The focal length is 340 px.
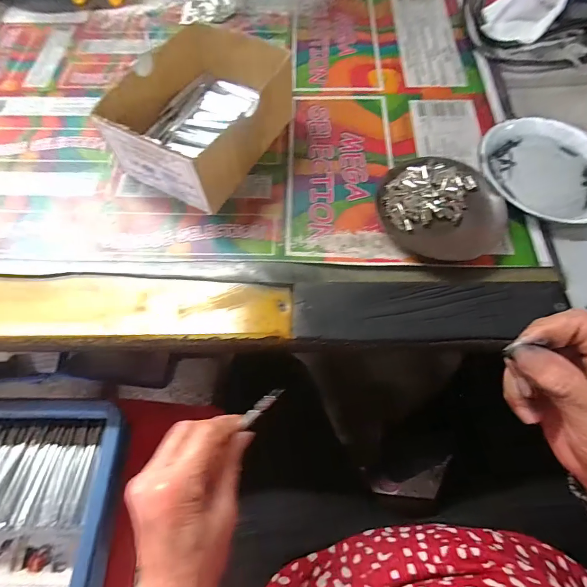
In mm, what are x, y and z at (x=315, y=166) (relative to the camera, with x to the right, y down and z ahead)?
(23, -133, 360)

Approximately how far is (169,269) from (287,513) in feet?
1.01

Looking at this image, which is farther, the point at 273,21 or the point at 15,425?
the point at 273,21

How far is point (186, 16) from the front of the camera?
46.3cm

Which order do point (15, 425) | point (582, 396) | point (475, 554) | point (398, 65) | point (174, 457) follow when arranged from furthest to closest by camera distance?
1. point (398, 65)
2. point (15, 425)
3. point (475, 554)
4. point (174, 457)
5. point (582, 396)

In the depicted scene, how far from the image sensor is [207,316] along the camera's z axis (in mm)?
291

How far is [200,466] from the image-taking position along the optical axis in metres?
0.22

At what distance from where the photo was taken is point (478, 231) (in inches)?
12.22

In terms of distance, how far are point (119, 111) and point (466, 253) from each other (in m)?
0.34

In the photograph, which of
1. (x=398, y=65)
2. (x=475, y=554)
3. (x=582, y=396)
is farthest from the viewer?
(x=398, y=65)

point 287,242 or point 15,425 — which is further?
point 15,425

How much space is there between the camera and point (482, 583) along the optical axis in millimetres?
251

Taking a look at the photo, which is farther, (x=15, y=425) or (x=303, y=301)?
(x=15, y=425)

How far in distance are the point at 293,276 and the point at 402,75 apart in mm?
302

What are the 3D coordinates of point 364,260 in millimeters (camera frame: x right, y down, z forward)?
(64, -30, 310)

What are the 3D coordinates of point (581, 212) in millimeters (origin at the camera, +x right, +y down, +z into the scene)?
(274, -77, 328)

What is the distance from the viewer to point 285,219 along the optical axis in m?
0.33

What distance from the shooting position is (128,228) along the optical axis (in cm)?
32.7

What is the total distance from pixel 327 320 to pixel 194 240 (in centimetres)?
14.5

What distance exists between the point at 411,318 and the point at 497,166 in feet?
0.65

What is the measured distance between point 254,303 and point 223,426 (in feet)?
0.33

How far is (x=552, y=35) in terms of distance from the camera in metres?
0.46

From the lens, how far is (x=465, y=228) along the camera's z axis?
314 mm
